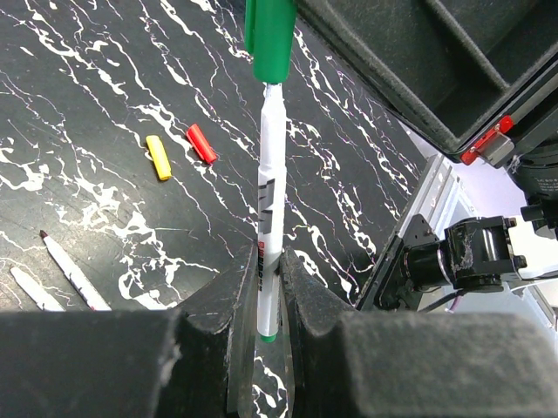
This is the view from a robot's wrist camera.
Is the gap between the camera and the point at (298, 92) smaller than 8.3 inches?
No.

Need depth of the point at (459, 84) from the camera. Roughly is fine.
Estimated at 4 inches.

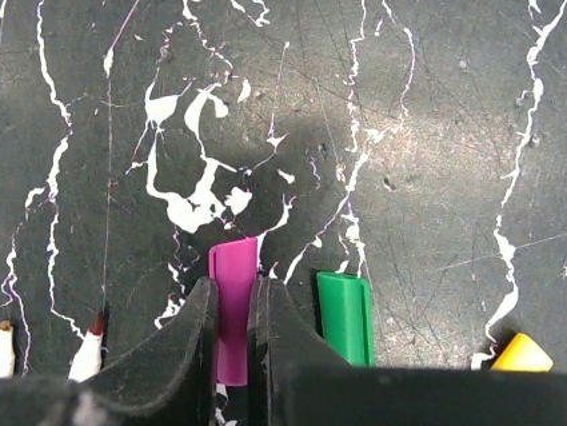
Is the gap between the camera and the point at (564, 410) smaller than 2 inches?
Yes.

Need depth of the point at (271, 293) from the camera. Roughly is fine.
Estimated at 5 inches.

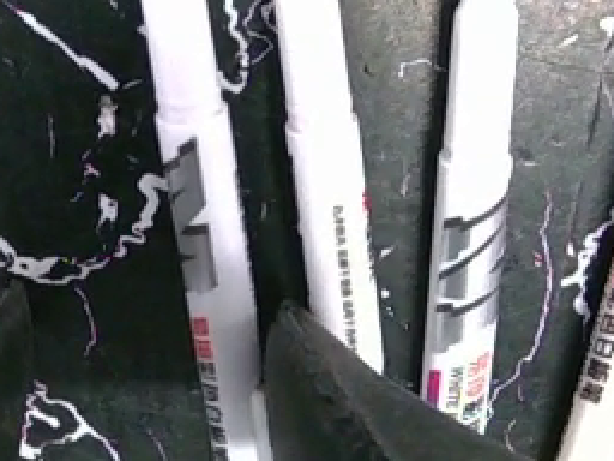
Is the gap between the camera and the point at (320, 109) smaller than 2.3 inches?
No.

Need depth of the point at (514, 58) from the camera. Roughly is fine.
Estimated at 5 inches.

